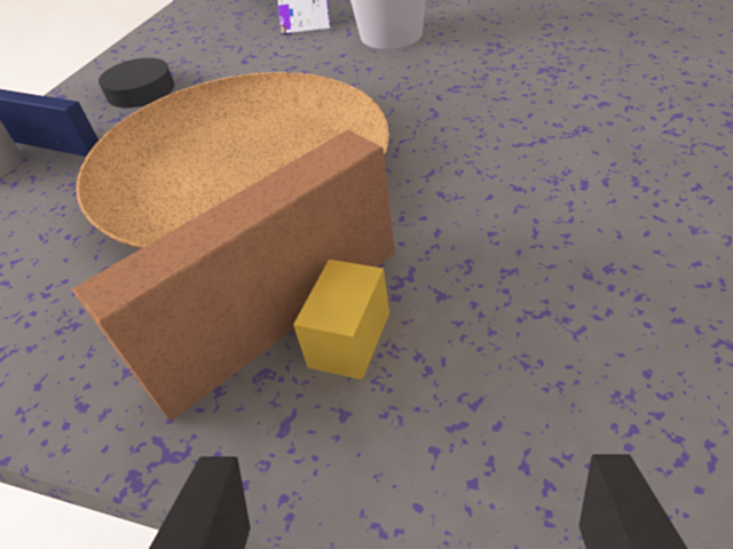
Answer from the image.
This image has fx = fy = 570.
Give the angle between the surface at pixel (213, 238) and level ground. 0°
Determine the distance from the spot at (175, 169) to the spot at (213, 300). 19.0 centimetres
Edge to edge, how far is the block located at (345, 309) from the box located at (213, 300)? 0.4 centimetres
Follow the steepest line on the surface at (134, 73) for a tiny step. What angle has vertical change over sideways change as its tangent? 0°
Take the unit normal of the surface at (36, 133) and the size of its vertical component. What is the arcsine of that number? 0°
